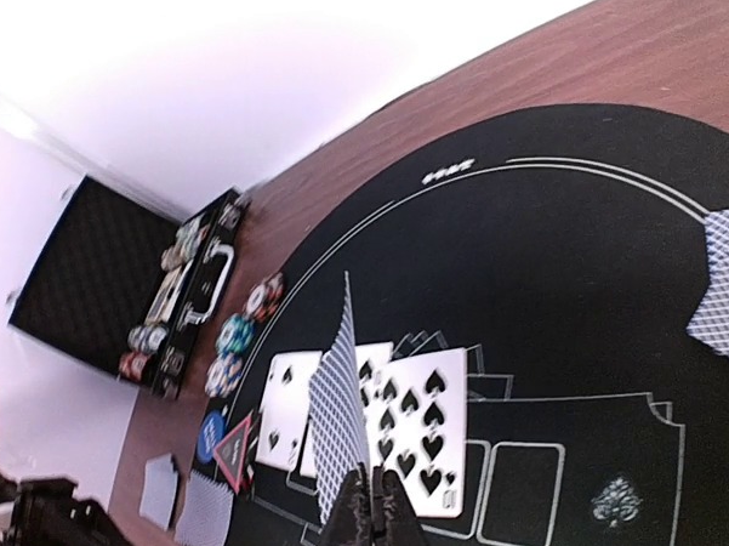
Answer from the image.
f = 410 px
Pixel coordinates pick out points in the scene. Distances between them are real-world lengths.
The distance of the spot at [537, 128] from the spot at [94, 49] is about 0.527 meters.
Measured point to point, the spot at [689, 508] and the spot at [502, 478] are 0.081 meters apart.
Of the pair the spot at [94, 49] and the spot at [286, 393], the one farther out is the spot at [94, 49].
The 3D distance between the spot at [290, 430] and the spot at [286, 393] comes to 0.030 meters.
